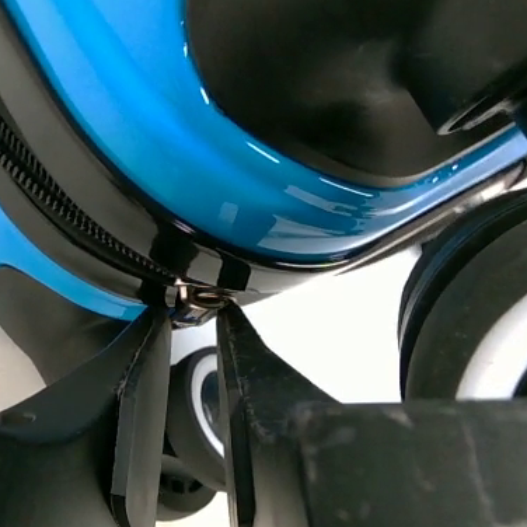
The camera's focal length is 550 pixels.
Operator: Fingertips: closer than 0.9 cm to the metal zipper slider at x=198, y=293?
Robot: no
